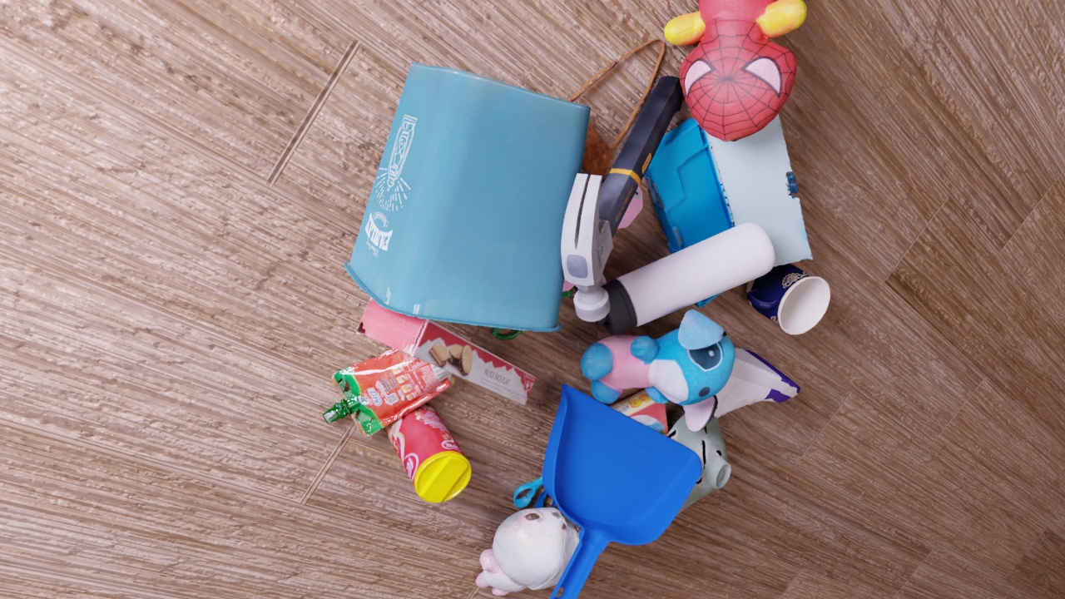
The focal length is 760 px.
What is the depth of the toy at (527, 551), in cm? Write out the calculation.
Edges: (480, 554), (573, 553)
Real size across the view ≈ 13.2 cm
Size in pixels = sqrt((573 - 480)^2 + (554 - 553)^2) = 93 px
Distance from the camera = focal length * real size / size in pixels = 760 * 13.2 / 93 = 107.9 cm
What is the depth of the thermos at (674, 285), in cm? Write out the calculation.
Edges: (581, 319), (771, 242)
Real size across the view ≈ 25.3 cm
Size in pixels = sqrt((771 - 581)^2 + (319 - 242)^2) = 205 px
Distance from the camera = focal length * real size / size in pixels = 760 * 25.3 / 205 = 93.8 cm
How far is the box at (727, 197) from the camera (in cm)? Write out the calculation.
Edges: (648, 191), (798, 191)
Real size across the view ≈ 19.0 cm
Size in pixels = 798 - 648 = 150 px
Distance from the camera = focal length * real size / size in pixels = 760 * 19.0 / 150 = 96.3 cm
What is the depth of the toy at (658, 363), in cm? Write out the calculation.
Edges: (580, 368), (733, 368)
Real size across the view ≈ 19.6 cm
Size in pixels = 733 - 580 = 153 px
Distance from the camera = focal length * real size / size in pixels = 760 * 19.6 / 153 = 97.4 cm
